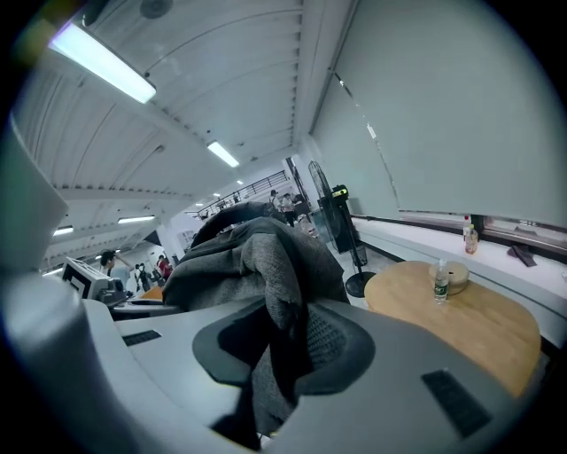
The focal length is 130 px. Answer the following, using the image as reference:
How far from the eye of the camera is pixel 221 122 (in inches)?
88.24

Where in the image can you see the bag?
(279,293)

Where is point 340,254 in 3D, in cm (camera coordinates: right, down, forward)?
(126.5, 57.8, 289.6)

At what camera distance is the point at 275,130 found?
11.120ft

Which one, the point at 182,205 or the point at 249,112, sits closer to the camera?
the point at 249,112

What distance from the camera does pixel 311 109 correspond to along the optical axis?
2446 mm

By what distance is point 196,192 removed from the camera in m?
4.80

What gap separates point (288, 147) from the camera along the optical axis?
4693 mm

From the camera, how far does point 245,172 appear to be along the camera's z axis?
15.613 feet

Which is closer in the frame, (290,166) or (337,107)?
(337,107)

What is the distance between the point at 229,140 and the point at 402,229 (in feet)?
13.40

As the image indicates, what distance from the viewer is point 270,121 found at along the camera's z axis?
9.400 ft

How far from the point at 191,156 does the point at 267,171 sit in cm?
295.5

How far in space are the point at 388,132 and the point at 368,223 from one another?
1.64 metres

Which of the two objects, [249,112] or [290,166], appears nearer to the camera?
[249,112]

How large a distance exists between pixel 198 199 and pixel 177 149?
9.200ft

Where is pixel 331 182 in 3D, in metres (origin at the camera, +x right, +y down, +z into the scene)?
(1.337, -1.322, 3.607)

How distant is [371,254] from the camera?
7.478 feet
